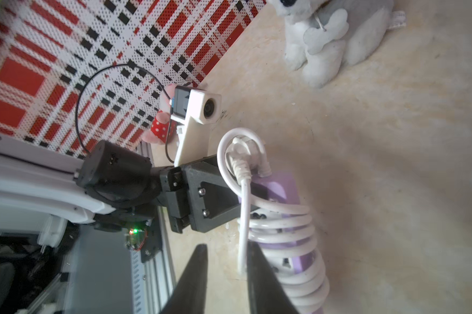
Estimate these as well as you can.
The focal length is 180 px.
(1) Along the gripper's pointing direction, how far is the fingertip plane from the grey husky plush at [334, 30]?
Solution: 21.8 centimetres ahead.
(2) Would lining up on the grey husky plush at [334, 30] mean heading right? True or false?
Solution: true
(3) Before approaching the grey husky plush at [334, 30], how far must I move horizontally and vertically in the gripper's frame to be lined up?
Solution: Shift 14.1 centimetres to the right and 12.2 centimetres up.
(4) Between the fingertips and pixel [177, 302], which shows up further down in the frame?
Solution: Pixel [177, 302] is further down in the frame.
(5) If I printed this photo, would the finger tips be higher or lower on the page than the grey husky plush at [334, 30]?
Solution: In the photo, the finger tips appear lower than the grey husky plush at [334, 30].
